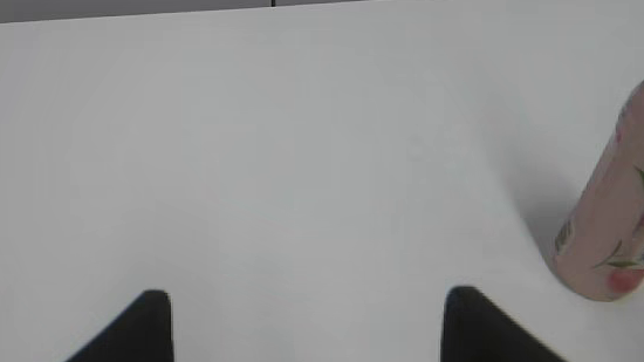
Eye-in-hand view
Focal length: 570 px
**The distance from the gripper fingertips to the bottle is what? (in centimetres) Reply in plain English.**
Something like 33.2 centimeters.

